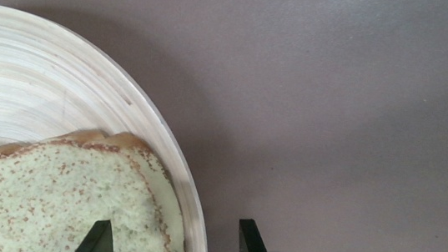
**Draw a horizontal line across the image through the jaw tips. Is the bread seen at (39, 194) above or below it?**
The bread seen at (39, 194) appears above the jaw tips in the image.

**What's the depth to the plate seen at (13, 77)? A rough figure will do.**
About 8 in from the camera.

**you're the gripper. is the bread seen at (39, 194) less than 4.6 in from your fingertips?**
Yes

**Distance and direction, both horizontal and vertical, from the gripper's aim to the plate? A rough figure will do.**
4 in to the left and 3 in up should do it.

